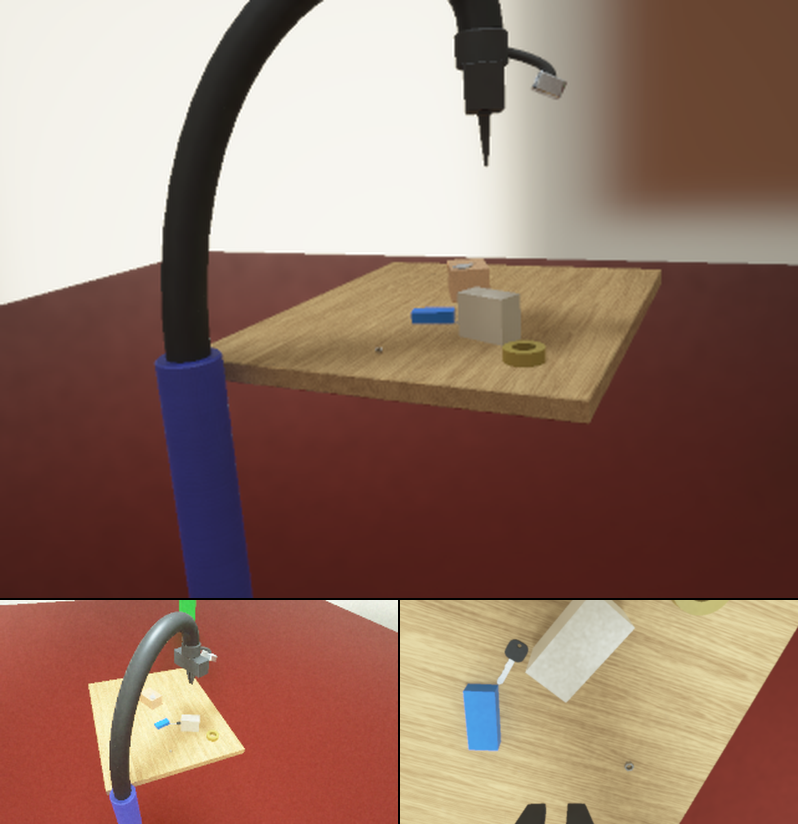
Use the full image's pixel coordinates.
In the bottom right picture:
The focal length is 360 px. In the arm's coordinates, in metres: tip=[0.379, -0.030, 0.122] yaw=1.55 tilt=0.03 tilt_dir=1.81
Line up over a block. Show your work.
Block: at (578, 642)
Going straight down, the gripper lands at: (565, 646)
Gap right in the picture ≈ 0.011 m
Gap up in the picture ≈ 0.003 m
Picture right, in the arm's axes = (cos(yaw), sin(yaw)) = (cos(1.55), sin(1.55)) = (0.021, 1.000)
Picture up, in the arm's axes = (-sin(yaw), cos(yaw)) = (-1.000, 0.021)
Move = gap right × picture right + gap up × picture up = 0.011 × (0.021, 1.000) + 0.003 × (-1.000, 0.021) = (-0.003, 0.011) m
Goal = tip + move = (0.379, -0.030) + (-0.003, 0.011) = (0.376, -0.019) m
Length of the move = √((-0.003)² + 0.011²) = 0.011 m
Lined up before the move (within 0.02 m)? 0.011 < 0.02, so yes
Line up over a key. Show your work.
Key: at (513, 657)
Going straight down, the gripper lands at: (565, 646)
Gap right in the picture ≈ -0.051 m
Gap up in the picture ≈ -0.028 m
Picture right, in the arm's axes = (cos(yaw), sin(yaw)) = (cos(1.55), sin(1.55)) = (0.021, 1.000)
Picture up, in the arm's axes = (-sin(yaw), cos(yaw)) = (-1.000, 0.021)
Move = gap right × picture right + gap up × picture up = -0.051 × (0.021, 1.000) + (-0.028) × (-1.000, 0.021) = (0.027, -0.052) m
Goal = tip + move = (0.379, -0.030) + (0.027, -0.052) = (0.406, -0.082) m
Length of the move = √(0.027² + (-0.052)²) = 0.059 m
Lined up before the move (within 0.02 m)? 0.059 ≥ 0.02, so no
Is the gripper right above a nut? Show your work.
Nut: at (630, 768)
Going straight down, the gripper lands at: (565, 646)
Gap right in the picture ≈ 0.067 m
Gap up in the picture ≈ -0.164 m
Picture right, in the arm's axes = (cos(yaw), sin(yaw)) = (cos(1.55), sin(1.55)) = (0.021, 1.000)
Picture up, in the arm's axes = (-sin(yaw), cos(yaw)) = (-1.000, 0.021)
Move = gap right × picture right + gap up × picture up = 0.067 × (0.021, 1.000) + (-0.164) × (-1.000, 0.021) = (0.165, 0.064) m
Goal = tip + move = (0.379, -0.030) + (0.165, 0.064) = (0.544, 0.034) m
Length of the move = √(0.165² + 0.064²) = 0.177 m
Lined up (within 0.02 m)? 0.177 ≥ 0.02, so no
